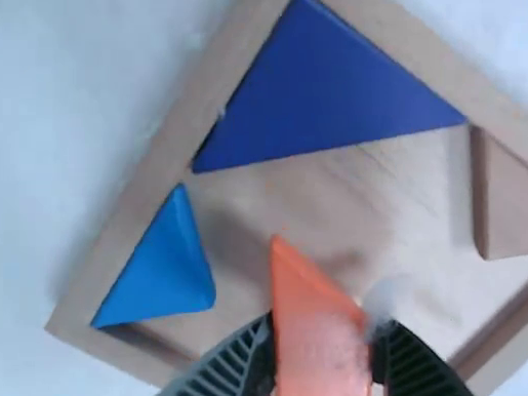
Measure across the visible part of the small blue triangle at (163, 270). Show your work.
Physical size: about 2.5 cm
Opposite edges: (133, 252), (214, 301)
Size in the image = sqrt((214 - 133)^2 + (301 - 252)^2) = 95 px
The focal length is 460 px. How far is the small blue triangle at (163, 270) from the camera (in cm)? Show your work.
Depth = focal length * physical size / size in the image = 460 * 2.5 / 95 = 12.1 cm
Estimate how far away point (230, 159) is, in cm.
11.4
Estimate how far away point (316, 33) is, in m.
0.104
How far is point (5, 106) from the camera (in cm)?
11.5
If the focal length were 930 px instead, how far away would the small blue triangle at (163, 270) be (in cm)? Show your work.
Depth = focal length * physical size / size in the image = 930 * 2.5 / 95 = 24.5 cm
